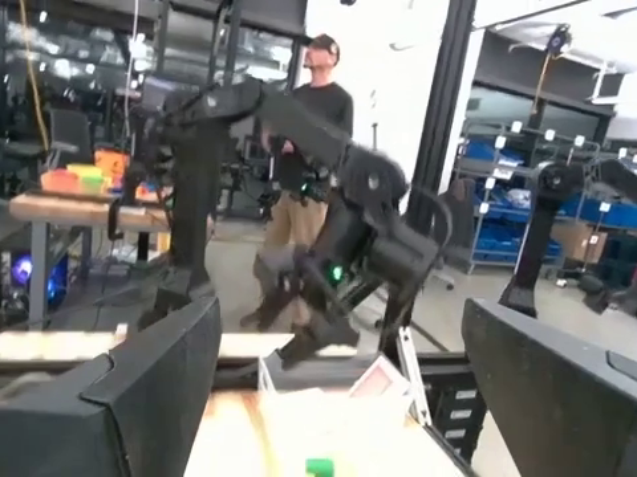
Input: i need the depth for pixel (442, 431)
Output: Depth: 0.800 metres.
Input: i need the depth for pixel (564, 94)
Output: Depth: 5.163 metres.
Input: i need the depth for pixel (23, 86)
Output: Depth: 3.703 metres.
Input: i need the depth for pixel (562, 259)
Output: Depth: 5.097 metres.
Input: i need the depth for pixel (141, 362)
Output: Depth: 0.069 metres.
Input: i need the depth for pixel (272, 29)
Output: Depth: 4.546 metres.
